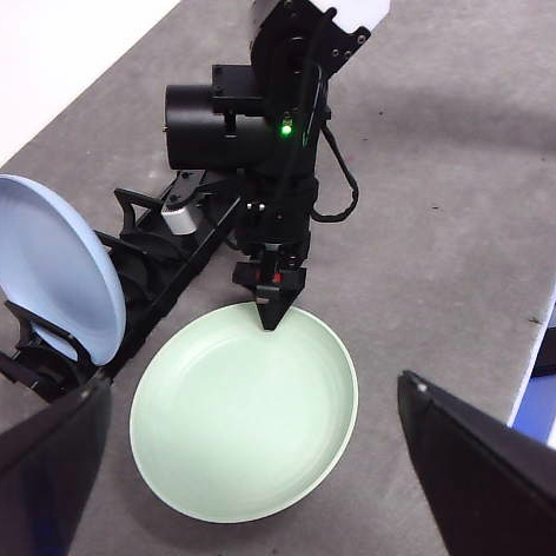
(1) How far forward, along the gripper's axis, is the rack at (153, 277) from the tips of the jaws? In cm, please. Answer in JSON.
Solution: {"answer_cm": 41.0}
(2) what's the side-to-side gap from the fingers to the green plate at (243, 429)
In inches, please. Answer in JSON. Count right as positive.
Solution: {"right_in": -0.4}
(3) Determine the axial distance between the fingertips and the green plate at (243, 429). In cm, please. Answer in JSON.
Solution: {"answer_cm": 27.5}
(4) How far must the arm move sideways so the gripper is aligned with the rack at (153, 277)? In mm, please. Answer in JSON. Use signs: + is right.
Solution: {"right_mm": -106}
